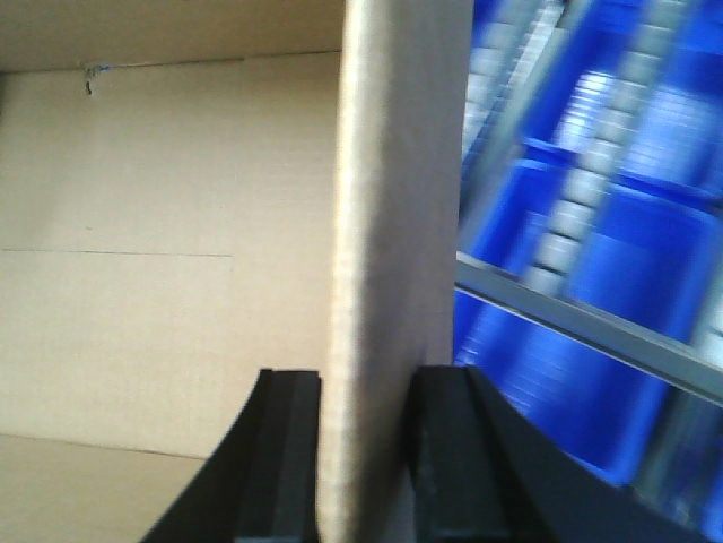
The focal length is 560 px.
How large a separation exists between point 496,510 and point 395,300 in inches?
1.48

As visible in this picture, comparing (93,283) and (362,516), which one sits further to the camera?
(93,283)

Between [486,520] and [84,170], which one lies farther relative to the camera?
[84,170]

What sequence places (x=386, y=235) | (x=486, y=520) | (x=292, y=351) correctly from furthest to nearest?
(x=292, y=351) > (x=386, y=235) > (x=486, y=520)

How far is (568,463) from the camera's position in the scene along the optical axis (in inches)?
3.08

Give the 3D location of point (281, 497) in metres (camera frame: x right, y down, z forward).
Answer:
(-0.011, 0.033, 0.075)

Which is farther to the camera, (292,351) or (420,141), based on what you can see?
(292,351)

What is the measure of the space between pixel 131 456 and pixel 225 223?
0.153 meters

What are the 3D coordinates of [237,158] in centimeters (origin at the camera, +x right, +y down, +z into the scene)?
(-7.8, -5.9, 35.2)

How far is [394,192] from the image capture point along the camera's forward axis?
94mm

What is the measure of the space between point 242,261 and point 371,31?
0.273 meters

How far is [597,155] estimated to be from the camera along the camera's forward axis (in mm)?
567

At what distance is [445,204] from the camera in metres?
0.163

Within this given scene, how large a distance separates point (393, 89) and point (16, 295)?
38.2 centimetres

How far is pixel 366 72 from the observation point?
0.283 feet

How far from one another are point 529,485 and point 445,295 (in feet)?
0.340

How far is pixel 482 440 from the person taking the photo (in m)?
0.087

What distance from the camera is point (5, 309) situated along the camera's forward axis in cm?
35.7

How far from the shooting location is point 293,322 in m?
0.335

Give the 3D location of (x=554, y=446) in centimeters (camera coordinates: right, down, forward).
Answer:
(2.9, 2.9, 8.3)

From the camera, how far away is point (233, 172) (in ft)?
1.154

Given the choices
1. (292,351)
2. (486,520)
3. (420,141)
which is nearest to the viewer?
(486,520)

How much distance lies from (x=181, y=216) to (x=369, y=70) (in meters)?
0.295
